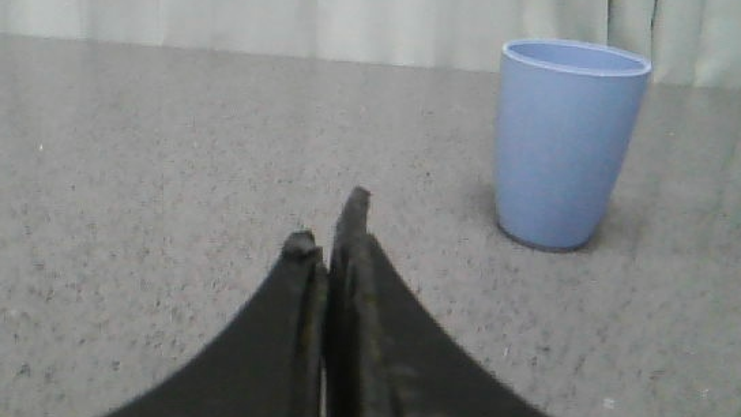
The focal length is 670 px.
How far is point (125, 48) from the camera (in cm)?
76.8
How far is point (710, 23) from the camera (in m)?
0.775
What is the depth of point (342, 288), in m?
0.103
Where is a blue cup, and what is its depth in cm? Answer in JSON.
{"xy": [572, 94], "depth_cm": 34.0}
